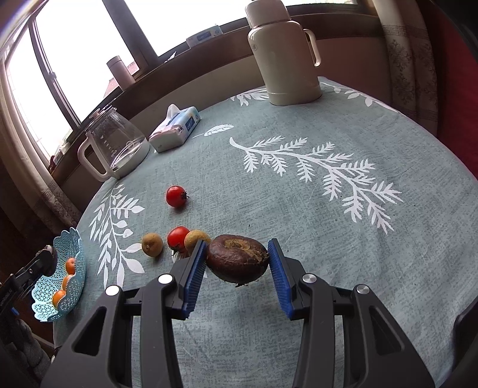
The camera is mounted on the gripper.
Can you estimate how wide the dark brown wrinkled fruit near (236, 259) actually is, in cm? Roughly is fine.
4cm
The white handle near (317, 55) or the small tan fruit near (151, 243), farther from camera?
the white handle
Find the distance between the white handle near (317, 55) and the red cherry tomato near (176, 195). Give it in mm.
421mm
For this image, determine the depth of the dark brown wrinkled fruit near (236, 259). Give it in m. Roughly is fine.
0.10m
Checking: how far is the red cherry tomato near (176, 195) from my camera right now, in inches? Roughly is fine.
9in
